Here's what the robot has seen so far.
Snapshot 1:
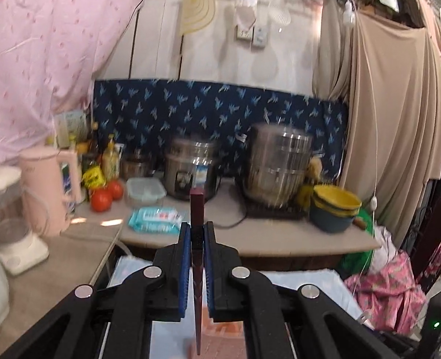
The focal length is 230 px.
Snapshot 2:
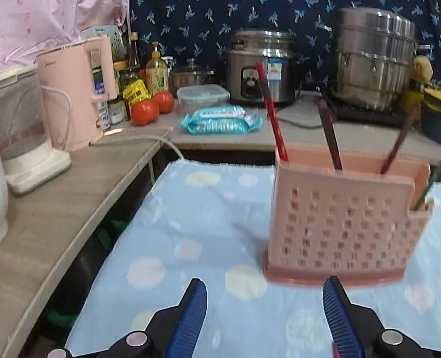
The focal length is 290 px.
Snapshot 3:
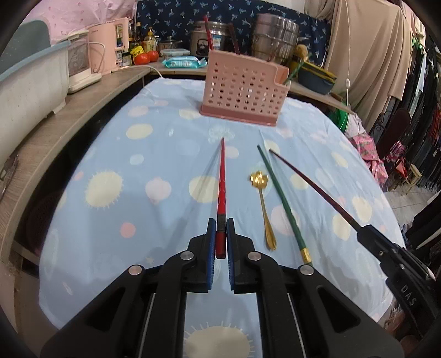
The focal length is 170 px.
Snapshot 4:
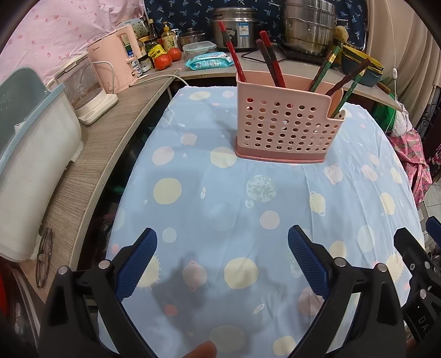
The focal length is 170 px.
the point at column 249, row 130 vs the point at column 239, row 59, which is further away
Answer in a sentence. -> It's the point at column 239, row 59.
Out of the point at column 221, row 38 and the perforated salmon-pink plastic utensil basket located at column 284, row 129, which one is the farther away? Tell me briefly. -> Farther: the point at column 221, row 38
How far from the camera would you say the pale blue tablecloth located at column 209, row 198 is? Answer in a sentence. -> It's about 273 mm away.
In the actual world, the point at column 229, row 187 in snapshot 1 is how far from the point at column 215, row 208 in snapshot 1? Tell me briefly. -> About 264 mm apart.
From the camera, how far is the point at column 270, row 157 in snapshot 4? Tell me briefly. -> Somewhere near 303 mm.
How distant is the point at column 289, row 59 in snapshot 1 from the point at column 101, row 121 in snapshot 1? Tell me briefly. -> 1154 mm or so.
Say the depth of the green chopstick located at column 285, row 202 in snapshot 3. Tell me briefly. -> About 228 mm from the camera.
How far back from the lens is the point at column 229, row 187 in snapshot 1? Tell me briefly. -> 1199 mm.
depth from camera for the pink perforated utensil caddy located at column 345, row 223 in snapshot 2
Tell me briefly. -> Around 266 mm.
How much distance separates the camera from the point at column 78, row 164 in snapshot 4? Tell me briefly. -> Depth: 299 mm.
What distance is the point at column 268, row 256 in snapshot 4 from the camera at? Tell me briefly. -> About 217 mm from the camera.
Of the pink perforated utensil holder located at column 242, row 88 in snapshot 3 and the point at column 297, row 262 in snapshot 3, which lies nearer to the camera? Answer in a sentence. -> The nearer one is the point at column 297, row 262 in snapshot 3.
